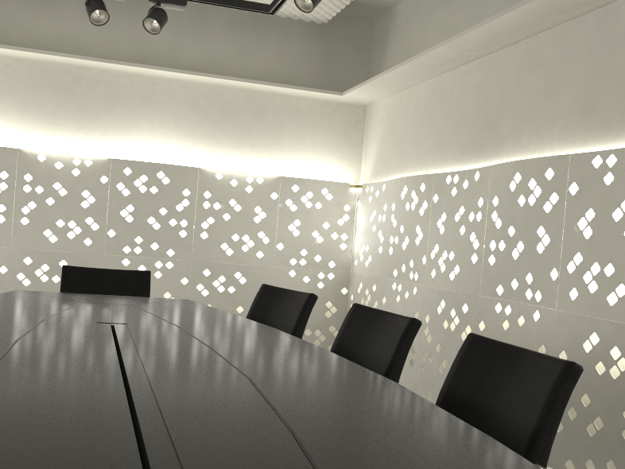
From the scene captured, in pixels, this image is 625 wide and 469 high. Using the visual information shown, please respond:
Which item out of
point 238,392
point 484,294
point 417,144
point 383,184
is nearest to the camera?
point 238,392

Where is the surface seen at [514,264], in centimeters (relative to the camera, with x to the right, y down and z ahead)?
(94, 14, 332)

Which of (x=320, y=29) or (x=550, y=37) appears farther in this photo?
(x=320, y=29)

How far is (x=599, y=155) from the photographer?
2.85m

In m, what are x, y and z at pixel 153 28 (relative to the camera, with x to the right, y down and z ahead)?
(-0.75, -0.97, 3.32)

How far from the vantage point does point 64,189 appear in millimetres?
4760

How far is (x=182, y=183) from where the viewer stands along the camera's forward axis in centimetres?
486

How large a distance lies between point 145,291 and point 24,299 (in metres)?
0.78

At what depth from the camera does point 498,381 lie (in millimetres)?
1688

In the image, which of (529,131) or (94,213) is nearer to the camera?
(529,131)

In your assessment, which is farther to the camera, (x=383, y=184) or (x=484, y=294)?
(x=383, y=184)

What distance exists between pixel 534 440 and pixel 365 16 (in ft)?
14.4

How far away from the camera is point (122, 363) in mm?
1584

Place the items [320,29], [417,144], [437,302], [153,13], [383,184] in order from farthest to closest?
[320,29] > [383,184] > [417,144] > [437,302] > [153,13]

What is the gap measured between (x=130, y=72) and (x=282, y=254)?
166cm

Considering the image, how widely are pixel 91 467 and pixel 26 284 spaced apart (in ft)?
13.7

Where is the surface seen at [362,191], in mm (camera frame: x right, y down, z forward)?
(362, -316, 5197)

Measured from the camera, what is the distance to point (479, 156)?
12.5 feet

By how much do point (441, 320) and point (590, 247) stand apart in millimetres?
1198

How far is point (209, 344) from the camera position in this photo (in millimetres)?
1913

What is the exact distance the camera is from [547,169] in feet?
10.2

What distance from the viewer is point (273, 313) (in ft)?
9.73

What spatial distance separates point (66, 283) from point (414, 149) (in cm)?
238
